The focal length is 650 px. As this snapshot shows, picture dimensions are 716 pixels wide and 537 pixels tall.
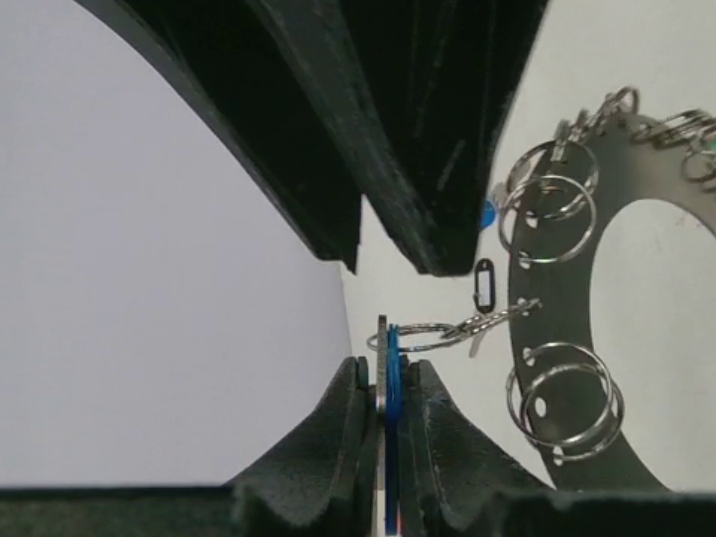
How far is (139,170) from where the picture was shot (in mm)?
704

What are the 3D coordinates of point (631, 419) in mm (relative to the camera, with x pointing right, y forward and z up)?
(189, 430, -104)

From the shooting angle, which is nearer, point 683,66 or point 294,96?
point 294,96

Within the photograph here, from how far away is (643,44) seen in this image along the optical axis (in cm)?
42.8

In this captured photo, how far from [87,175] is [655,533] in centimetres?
71.6

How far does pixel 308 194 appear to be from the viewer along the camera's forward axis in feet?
0.55

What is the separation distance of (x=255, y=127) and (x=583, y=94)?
379 mm

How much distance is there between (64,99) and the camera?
0.69 meters

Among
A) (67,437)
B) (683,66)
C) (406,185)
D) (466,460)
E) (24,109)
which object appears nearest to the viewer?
(466,460)

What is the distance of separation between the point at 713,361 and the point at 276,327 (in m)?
0.47

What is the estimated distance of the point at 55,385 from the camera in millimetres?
612

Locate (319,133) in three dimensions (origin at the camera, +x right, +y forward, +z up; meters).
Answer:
(-0.009, 0.170, 0.035)

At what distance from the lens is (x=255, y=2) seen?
116 mm

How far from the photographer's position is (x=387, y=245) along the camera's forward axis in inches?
27.87

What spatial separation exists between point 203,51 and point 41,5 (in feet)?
2.19

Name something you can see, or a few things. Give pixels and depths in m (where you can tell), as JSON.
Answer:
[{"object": "grey keyring", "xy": [658, 170]}, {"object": "blue-tagged key", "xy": [390, 381], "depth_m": 0.119}]

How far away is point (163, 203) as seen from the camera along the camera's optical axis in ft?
2.31
